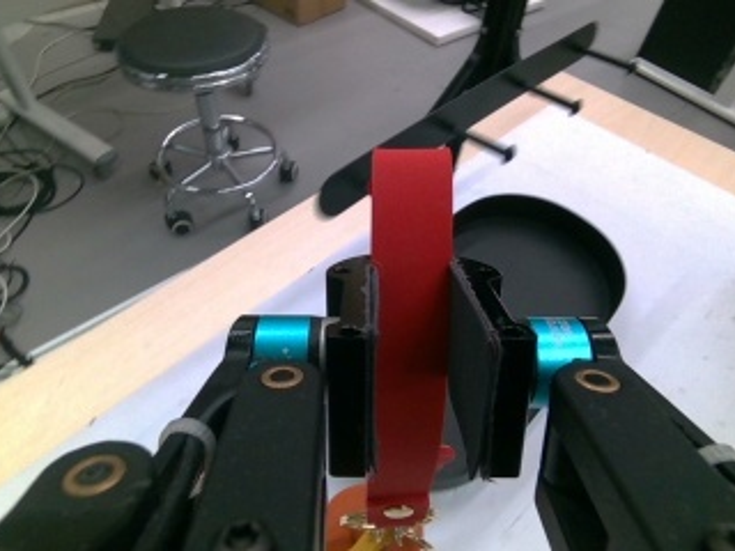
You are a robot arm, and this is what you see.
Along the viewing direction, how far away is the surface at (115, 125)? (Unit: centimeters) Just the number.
159.0

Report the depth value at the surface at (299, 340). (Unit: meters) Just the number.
0.084

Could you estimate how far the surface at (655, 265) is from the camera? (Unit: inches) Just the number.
18.3

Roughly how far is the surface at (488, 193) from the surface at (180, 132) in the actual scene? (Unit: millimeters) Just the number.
1104

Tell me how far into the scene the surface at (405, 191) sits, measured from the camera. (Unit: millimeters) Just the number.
91

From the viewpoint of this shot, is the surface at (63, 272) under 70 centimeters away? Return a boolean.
False

